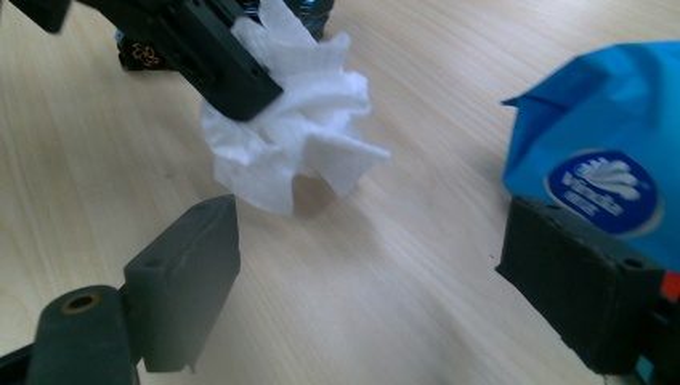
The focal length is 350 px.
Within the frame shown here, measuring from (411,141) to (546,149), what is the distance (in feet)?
0.216

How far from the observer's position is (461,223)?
0.156m

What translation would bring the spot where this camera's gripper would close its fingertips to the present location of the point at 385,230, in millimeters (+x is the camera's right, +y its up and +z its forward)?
(12, -11, 43)

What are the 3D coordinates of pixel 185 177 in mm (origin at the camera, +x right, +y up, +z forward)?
(-79, 7, 177)

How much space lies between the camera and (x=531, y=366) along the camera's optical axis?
0.400 feet

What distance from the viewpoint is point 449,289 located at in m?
0.139

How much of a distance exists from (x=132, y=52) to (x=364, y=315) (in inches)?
8.50

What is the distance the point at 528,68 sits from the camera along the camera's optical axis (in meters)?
0.219

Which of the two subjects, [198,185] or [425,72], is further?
[425,72]

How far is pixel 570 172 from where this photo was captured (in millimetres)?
124

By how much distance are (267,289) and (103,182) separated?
0.355 feet

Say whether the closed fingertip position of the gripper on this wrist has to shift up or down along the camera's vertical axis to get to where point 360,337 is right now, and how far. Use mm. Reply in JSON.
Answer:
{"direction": "down", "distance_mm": 48}

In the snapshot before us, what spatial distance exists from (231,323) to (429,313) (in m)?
0.076

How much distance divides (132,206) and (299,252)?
0.087 m

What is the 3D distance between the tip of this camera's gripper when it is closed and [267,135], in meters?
0.046

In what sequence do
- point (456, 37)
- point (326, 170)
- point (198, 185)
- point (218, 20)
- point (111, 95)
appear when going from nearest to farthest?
point (218, 20)
point (326, 170)
point (198, 185)
point (111, 95)
point (456, 37)

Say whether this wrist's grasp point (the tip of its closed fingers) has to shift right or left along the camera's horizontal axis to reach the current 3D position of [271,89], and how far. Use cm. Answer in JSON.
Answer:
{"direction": "left", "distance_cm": 3.1}

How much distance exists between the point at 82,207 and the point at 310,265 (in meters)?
0.117

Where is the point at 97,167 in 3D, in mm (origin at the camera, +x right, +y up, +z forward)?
(-128, 13, 183)

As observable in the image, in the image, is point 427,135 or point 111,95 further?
point 111,95

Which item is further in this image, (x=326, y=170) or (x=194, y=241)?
(x=326, y=170)

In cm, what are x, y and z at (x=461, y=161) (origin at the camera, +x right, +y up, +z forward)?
(6.2, 1.6, 17.7)

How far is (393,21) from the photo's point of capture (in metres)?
0.256

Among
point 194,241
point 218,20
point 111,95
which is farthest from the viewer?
point 111,95

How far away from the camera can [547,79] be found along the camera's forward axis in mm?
132

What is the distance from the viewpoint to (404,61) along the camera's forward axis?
0.742 ft

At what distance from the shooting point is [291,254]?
0.150m
